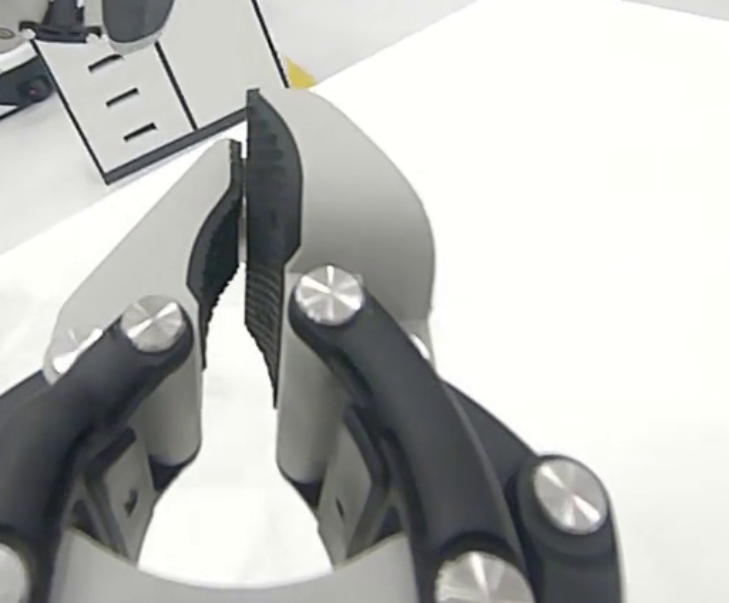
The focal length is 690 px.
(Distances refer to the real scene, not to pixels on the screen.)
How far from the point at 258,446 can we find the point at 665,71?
0.354 m

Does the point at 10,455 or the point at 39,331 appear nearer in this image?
the point at 10,455

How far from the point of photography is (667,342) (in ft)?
1.103

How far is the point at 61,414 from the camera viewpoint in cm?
8.4

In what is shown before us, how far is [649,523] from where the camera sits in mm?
286

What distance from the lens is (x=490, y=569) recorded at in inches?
3.15

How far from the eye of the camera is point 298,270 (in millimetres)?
109

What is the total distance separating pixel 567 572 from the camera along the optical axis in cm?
8.8

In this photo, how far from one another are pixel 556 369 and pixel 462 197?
0.478ft

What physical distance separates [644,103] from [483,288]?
0.179 m

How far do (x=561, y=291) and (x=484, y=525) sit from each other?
12.03 inches

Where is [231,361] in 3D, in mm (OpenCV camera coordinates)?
(-73, 35, 425)

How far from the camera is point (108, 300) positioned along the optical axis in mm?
101

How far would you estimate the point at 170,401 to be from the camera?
0.321ft

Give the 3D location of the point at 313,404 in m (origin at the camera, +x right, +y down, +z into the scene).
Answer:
(-0.006, 0.014, 0.105)

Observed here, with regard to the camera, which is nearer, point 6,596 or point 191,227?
point 6,596

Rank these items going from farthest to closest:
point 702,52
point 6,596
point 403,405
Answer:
point 702,52
point 403,405
point 6,596

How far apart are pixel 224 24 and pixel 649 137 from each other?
1899 millimetres

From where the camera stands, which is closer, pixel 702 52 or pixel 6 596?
pixel 6 596

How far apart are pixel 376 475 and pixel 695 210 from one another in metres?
0.341

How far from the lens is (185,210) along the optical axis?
0.120m

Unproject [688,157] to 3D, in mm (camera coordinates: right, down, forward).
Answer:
(182, -83, 413)

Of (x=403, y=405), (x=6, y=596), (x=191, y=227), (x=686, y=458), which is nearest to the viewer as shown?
(x=6, y=596)
